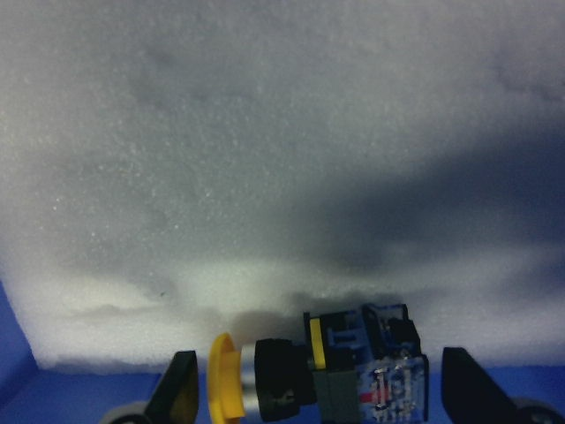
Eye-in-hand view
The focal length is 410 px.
how far r the fingers from the yellow button seen at (317, 371)
Measure in meters.
0.019
